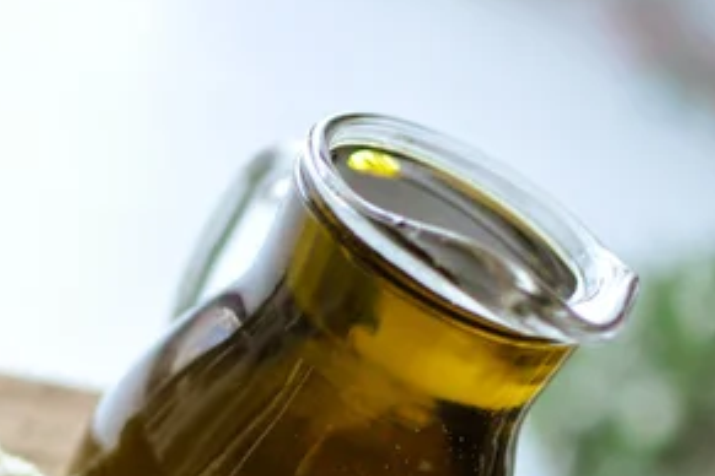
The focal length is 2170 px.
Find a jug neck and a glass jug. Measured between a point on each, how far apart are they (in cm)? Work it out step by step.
Jug neck: at (463, 231), depth ≈ 38.1 cm
Glass jug: at (325, 445), depth ≈ 35.5 cm
Gap in the image plane ≈ 4.5 cm
Depth gap = 38.1 - 35.5 = 2.6 cm
Distance = sqrt(gap in the image plane^2 + depth gap^2) = sqrt(4.5^2 + 2.6^2) = 5.2 cm
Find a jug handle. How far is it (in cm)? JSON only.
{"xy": [232, 217], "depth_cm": 41.6}
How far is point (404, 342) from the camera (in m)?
0.35
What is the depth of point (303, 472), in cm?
35.5
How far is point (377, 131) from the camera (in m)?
0.38
